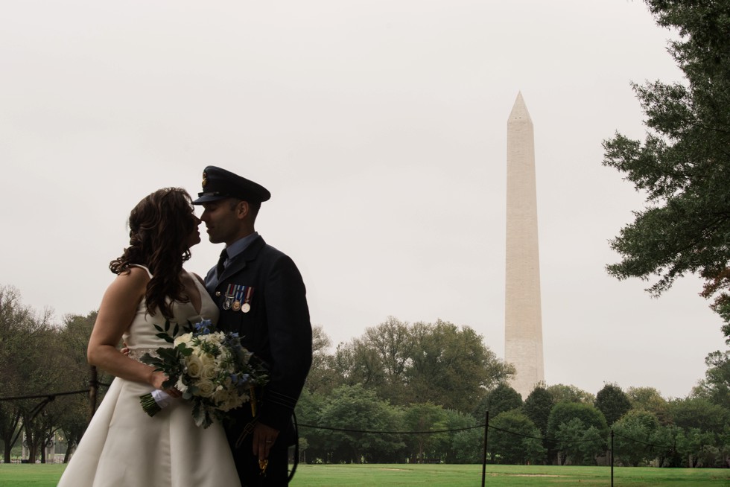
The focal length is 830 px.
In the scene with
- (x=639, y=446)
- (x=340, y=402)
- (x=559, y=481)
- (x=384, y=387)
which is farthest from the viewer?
(x=384, y=387)

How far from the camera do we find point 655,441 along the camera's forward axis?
113 feet

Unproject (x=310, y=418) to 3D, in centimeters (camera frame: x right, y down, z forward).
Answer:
(-291, 944, 4491)

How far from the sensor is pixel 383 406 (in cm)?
4594

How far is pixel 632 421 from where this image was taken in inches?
1503

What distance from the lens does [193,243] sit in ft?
12.2

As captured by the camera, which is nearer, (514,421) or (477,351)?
(514,421)

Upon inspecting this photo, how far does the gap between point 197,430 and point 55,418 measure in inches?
1622

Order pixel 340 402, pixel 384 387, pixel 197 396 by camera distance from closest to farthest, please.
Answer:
pixel 197 396
pixel 340 402
pixel 384 387

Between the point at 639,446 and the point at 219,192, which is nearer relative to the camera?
the point at 219,192

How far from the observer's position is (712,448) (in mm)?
35500

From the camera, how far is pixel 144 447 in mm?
3430

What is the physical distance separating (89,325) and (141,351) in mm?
46358

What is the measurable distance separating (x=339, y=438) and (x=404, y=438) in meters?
4.55

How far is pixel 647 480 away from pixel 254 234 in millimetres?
17975

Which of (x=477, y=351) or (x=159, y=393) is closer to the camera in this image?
(x=159, y=393)

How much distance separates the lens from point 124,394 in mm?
3504

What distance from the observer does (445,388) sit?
63000 millimetres

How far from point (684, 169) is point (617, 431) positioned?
23.7m

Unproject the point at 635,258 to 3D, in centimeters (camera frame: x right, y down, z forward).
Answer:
(484, 27, 1492)

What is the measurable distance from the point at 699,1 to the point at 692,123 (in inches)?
162

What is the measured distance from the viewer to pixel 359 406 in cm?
4450

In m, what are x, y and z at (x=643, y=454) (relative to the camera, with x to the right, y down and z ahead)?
(11.81, 8.94, 35.34)
